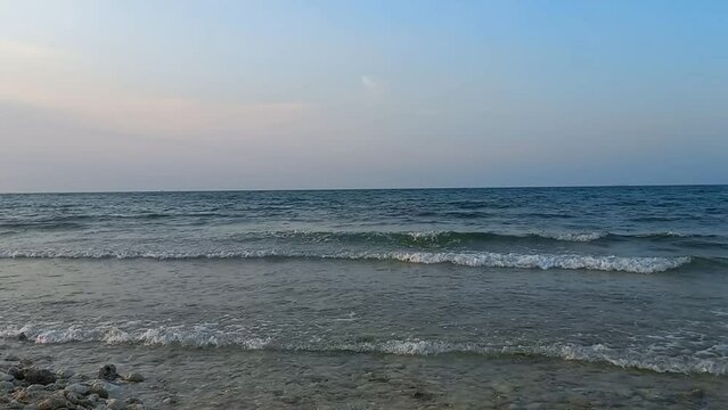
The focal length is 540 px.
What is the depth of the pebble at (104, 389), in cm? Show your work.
Edge pixels: (90, 386), (122, 393)
Real span ≈ 39.3 cm
Span in the image = √((122 - 90)² + (393 - 386)²) = 33 px
Depth = focal length · real span / span in the image = 540 · 39.3 / 33 = 643.1 cm
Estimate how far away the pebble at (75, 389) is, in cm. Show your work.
Edge pixels: (64, 387), (90, 390)
Real span ≈ 30.6 cm
Span in the image = √((90 - 64)² + (390 - 387)²) = 26 px
Depth = focal length · real span / span in the image = 540 · 30.6 / 26 = 635.5 cm
